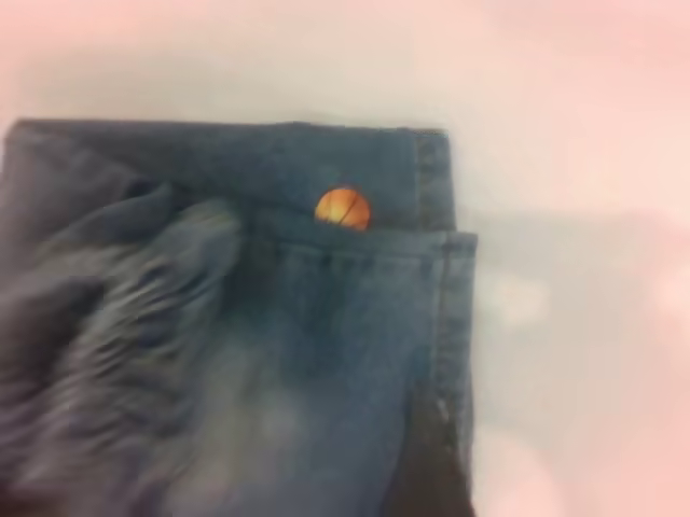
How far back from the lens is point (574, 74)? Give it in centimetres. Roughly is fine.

34 centimetres

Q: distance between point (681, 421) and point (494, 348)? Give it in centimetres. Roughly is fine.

10 centimetres

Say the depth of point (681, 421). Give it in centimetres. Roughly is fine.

33 centimetres

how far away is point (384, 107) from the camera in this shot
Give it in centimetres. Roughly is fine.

35 centimetres

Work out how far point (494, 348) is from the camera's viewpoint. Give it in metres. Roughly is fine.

0.34 metres

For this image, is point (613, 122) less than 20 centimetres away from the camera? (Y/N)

N

